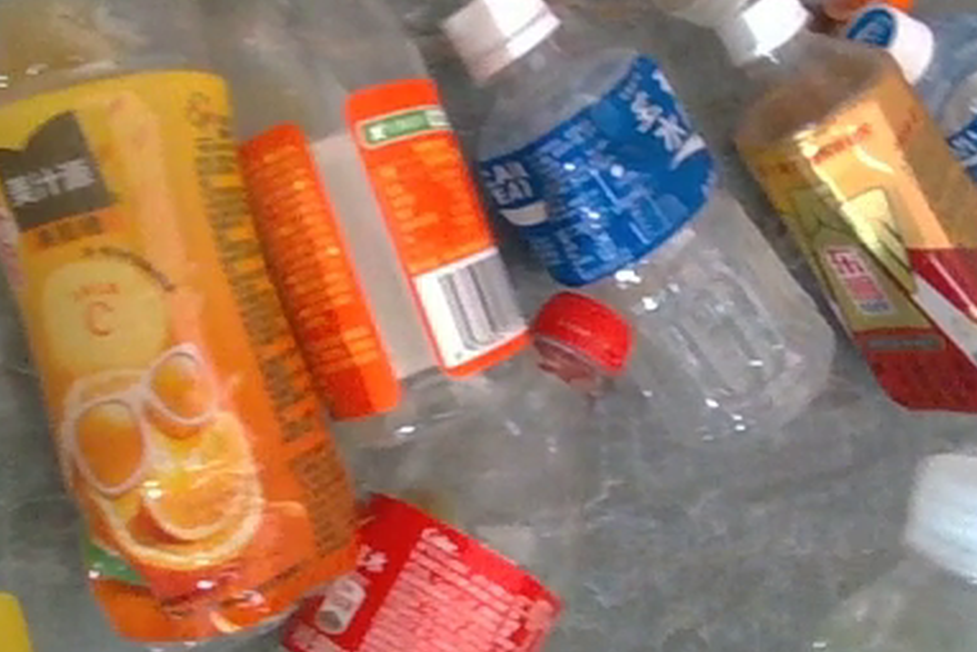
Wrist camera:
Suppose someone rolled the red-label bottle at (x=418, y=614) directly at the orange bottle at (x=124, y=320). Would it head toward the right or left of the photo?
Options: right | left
left

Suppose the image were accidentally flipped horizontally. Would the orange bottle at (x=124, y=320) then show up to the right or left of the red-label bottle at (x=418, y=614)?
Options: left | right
right

